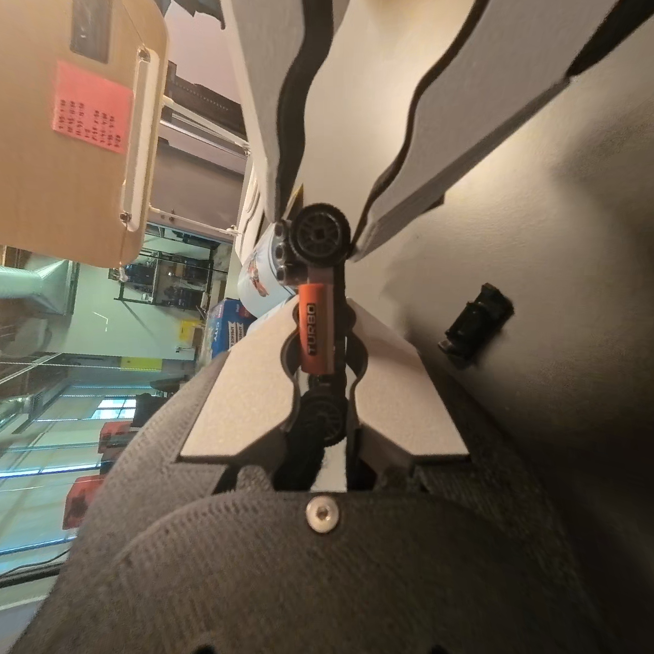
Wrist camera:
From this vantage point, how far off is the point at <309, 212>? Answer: about 9 centimetres
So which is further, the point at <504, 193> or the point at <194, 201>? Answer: the point at <194, 201>
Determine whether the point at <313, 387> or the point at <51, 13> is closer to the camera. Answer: the point at <313, 387>
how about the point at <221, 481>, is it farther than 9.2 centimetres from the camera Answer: no
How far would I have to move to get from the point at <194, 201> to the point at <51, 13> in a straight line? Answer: about 382 centimetres
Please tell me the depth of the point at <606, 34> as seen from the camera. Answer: about 5 centimetres
